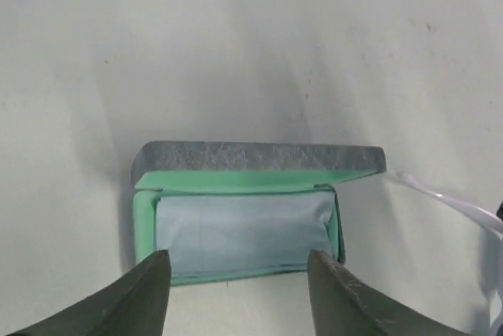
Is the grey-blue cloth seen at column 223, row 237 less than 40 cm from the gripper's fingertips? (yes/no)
yes
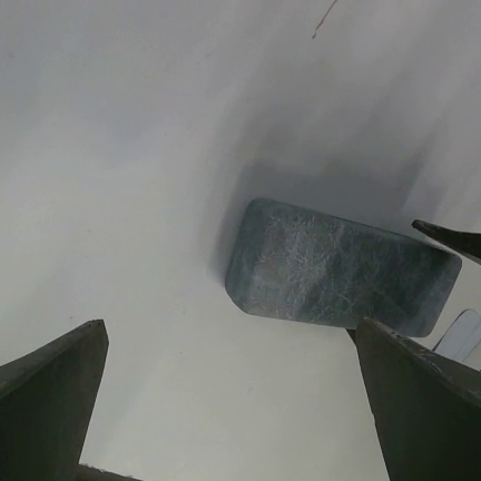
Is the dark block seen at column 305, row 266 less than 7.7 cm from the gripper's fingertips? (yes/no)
no
